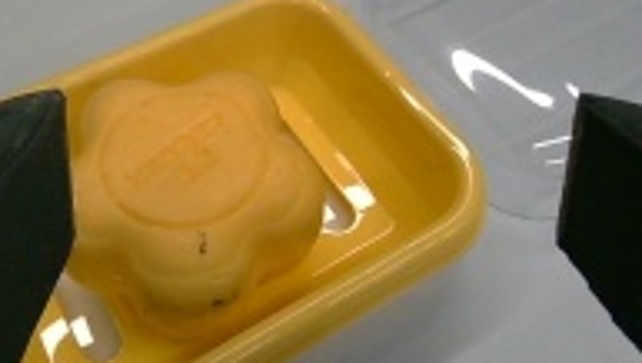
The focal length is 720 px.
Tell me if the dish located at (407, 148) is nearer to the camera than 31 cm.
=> Yes.
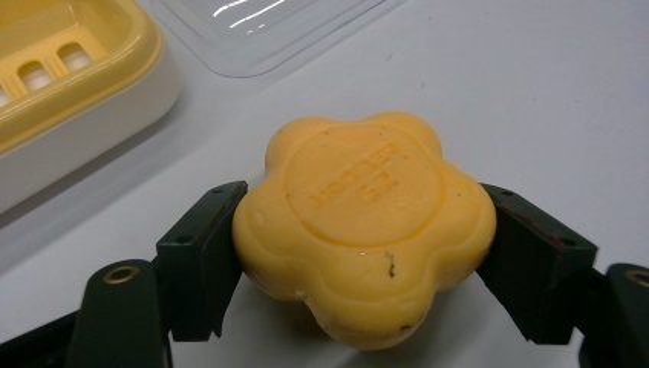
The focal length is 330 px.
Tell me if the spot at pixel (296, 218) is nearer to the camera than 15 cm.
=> Yes.
